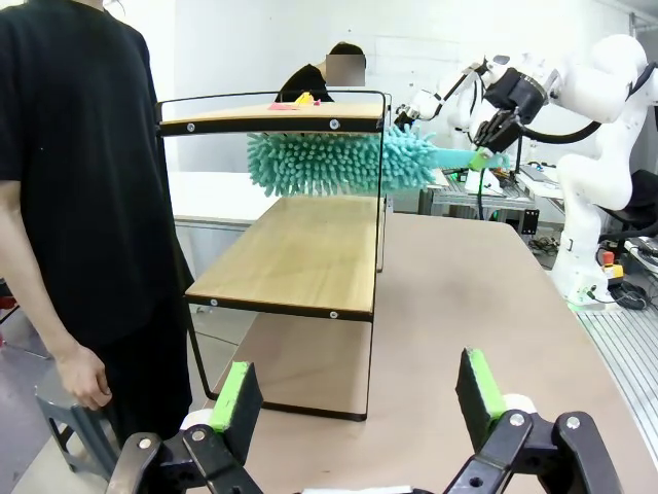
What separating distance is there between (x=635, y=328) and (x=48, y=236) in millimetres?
1302

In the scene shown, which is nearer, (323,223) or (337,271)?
(337,271)

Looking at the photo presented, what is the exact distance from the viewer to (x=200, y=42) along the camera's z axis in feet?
5.89

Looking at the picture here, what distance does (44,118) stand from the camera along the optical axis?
36.7 cm

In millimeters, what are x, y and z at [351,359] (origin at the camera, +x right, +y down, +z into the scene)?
(21, 137, 532)

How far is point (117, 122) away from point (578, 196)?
3.437 feet

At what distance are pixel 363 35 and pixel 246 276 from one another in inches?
133.31

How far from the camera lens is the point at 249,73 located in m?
2.59

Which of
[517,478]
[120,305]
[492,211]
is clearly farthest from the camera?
[492,211]

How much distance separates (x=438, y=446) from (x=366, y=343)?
0.21 m

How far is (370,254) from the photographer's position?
1.542 feet

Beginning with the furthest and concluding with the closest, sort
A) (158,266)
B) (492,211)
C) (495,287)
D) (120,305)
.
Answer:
(492,211), (495,287), (158,266), (120,305)

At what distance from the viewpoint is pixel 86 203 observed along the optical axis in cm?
46.6

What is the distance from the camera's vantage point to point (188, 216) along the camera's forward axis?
1096 mm

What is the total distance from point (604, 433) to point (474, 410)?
43.3 cm

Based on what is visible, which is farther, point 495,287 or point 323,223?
point 495,287

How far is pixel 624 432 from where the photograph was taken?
14.06 inches

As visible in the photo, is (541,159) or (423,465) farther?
(541,159)

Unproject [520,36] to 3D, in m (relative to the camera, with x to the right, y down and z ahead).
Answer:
(1.760, -2.195, 2.772)

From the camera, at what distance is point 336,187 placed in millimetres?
513

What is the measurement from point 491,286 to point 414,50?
3.10m

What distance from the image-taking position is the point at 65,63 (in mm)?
371

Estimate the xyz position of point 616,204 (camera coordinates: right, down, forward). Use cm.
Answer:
(68.9, -15.3, 72.6)
